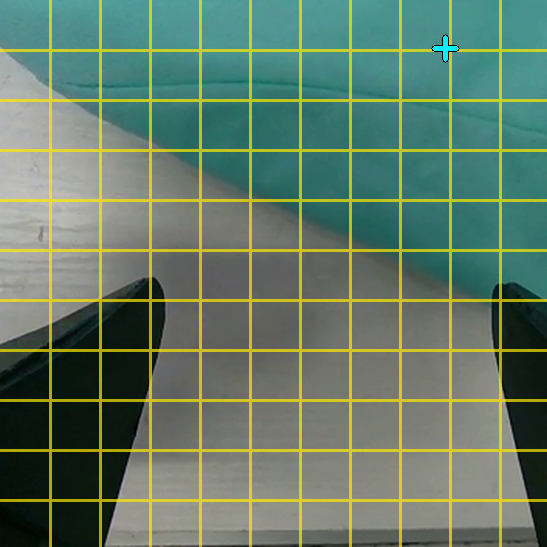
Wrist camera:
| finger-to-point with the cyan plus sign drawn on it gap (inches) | 3.1 |
